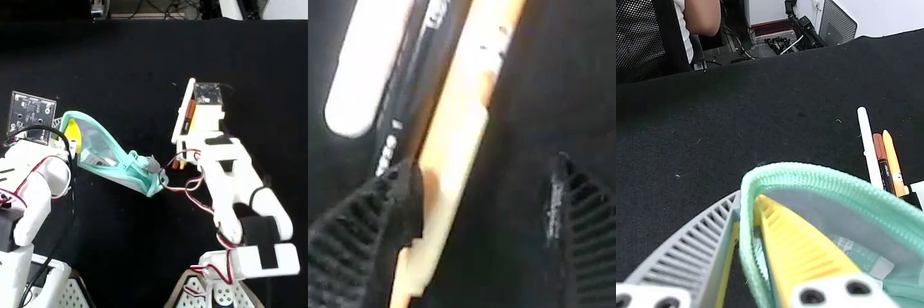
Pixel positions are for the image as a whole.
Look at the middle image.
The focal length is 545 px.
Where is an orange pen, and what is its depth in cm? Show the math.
Location: (504, 4)
Edge pixels: (448, 69), (494, 84)
Span in the image = √((494 − 448)² + (84 − 69)²) = 48 px
True span ≈ 1.2 cm
Distance = focal length × true span / span in the image = 545 × 1.2 / 48 = 13.6 cm
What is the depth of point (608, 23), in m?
0.134
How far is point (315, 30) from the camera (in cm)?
13.8
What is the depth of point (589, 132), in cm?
13.6
